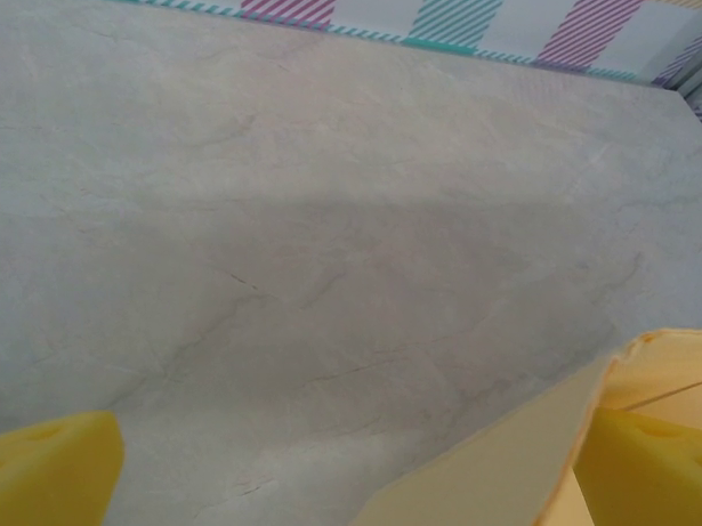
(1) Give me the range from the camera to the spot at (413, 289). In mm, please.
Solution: The spot at (413, 289) sits about 304mm away.
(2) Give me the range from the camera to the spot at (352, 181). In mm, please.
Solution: The spot at (352, 181) sits about 335mm away.
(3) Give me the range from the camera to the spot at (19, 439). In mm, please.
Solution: The spot at (19, 439) sits about 76mm away.
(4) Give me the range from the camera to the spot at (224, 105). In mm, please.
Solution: The spot at (224, 105) sits about 334mm away.
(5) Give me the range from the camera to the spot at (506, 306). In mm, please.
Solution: The spot at (506, 306) sits about 321mm away.
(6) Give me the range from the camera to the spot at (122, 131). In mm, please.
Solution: The spot at (122, 131) sits about 294mm away.
